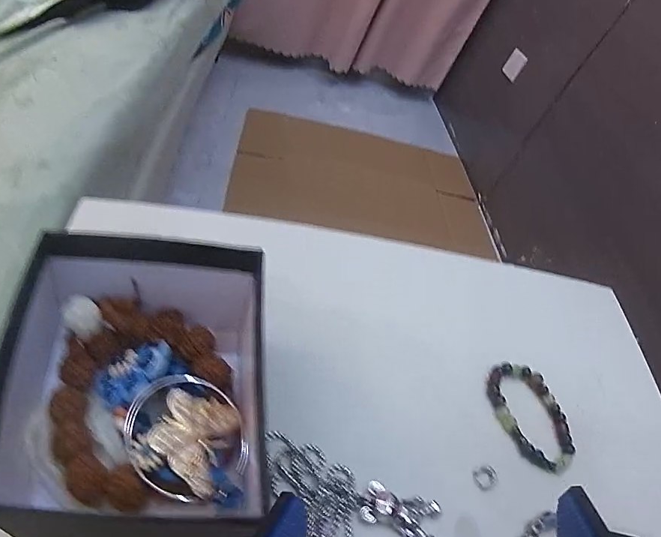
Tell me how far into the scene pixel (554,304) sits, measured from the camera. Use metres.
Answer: 0.337
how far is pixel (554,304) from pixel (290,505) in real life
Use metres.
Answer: 0.306
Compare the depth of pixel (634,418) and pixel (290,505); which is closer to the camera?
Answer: pixel (290,505)
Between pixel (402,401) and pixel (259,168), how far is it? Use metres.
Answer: 0.971
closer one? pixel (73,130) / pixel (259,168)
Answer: pixel (73,130)
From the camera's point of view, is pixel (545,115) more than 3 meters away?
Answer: No
